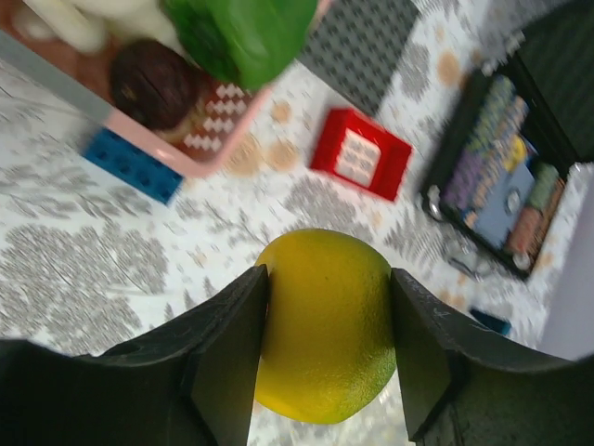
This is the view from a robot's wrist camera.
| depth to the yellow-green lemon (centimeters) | 12.4 |
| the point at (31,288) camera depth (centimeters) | 28.7 |
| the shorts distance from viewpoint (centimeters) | Not in the image. |
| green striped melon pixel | Not found. |
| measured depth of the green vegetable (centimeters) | 21.7 |
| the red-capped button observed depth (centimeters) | No red-capped button visible. |
